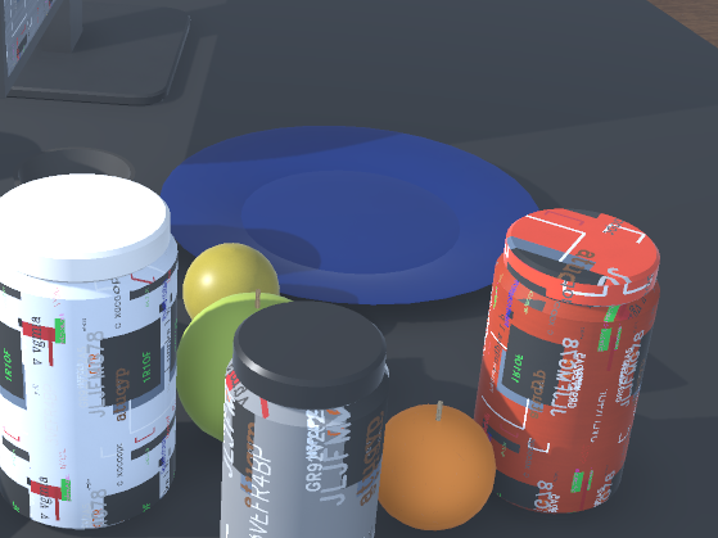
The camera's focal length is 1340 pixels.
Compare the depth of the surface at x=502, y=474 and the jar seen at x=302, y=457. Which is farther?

I'd go with the surface at x=502, y=474.

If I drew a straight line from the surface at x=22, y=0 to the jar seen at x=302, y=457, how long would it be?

roughly 48.5cm

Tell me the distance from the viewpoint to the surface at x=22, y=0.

About 91.3cm from the camera.

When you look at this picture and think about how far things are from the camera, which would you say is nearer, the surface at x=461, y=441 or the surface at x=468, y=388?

The surface at x=461, y=441 sits closer.

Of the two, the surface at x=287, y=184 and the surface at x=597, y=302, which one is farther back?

The surface at x=287, y=184 lies farther out.

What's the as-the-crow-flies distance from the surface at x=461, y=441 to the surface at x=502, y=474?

Approximately 4.8cm.

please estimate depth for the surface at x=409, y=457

Around 64.1cm.

